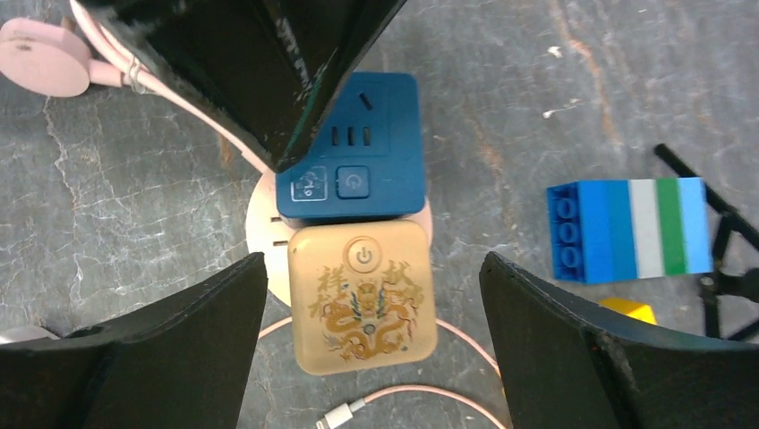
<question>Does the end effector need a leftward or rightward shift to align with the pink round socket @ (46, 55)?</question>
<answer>left</answer>
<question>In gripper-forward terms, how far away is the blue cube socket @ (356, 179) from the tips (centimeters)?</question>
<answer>approximately 2.4 cm</answer>
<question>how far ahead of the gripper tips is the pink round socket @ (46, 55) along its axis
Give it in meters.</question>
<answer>approximately 0.097 m</answer>
